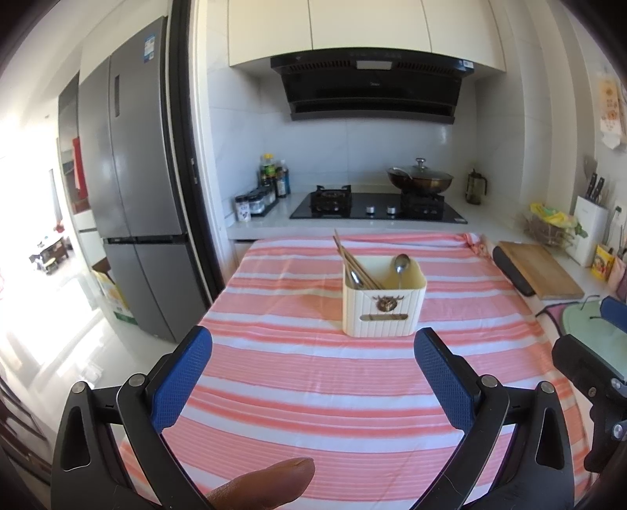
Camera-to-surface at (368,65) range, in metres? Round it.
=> 0.79
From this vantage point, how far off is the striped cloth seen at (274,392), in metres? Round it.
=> 0.37
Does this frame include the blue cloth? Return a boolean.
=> false
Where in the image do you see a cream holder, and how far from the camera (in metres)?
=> (383,309), 0.43 metres
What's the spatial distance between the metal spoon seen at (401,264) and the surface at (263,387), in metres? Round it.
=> 0.38
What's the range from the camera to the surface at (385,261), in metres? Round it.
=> 0.52
